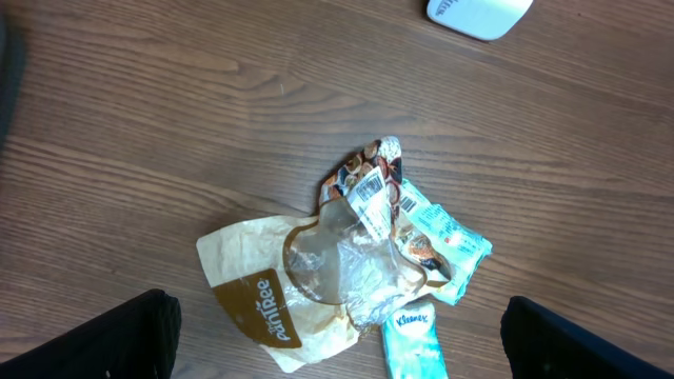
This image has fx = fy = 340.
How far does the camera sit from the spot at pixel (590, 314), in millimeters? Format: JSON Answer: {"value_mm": 372}
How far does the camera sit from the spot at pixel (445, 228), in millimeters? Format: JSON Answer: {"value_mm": 325}
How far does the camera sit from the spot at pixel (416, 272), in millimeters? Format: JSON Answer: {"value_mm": 296}
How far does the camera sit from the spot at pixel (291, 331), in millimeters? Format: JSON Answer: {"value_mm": 272}
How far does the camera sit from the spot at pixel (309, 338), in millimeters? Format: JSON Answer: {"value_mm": 269}
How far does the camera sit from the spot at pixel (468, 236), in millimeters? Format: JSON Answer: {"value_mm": 325}
